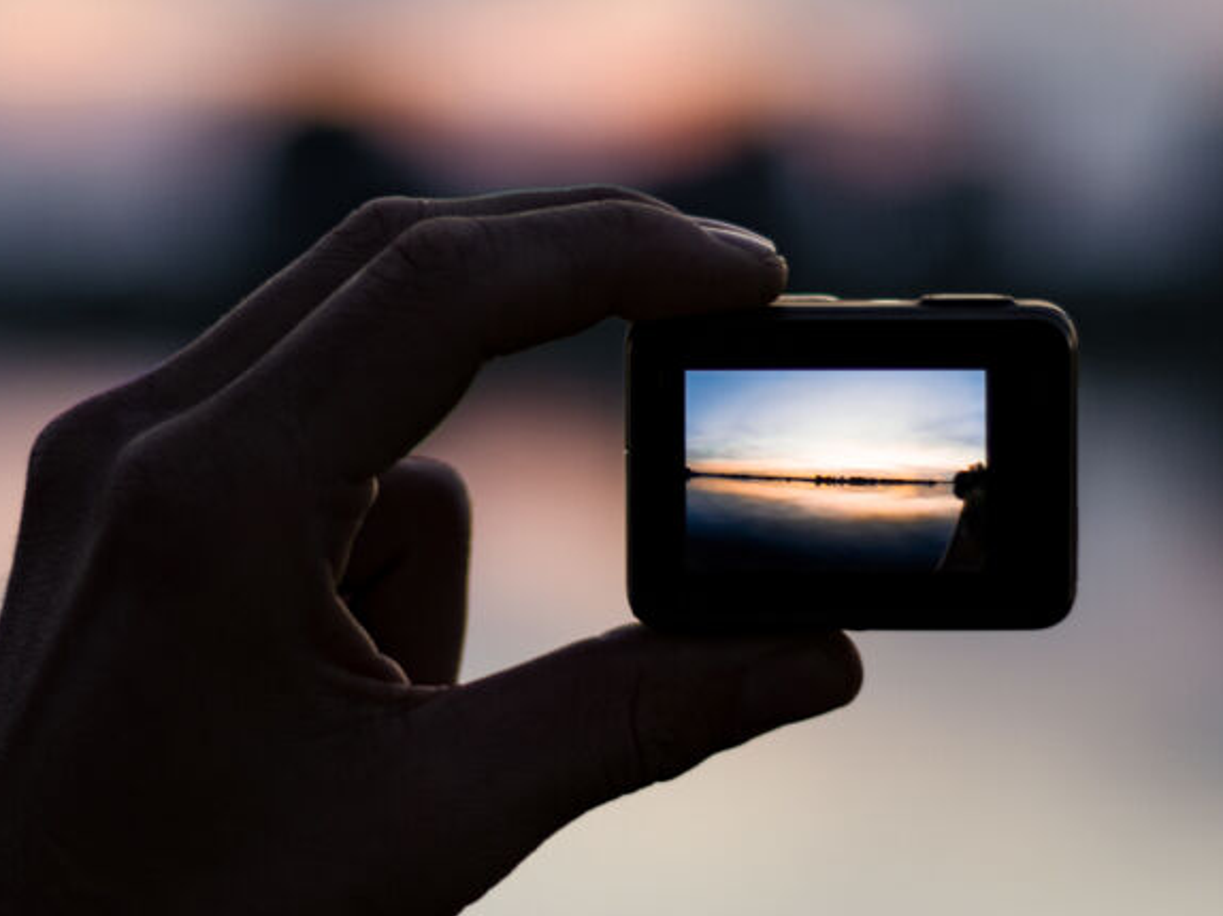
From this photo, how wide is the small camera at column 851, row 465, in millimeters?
62 mm.
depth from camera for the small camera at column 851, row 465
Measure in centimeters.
37.3 cm.
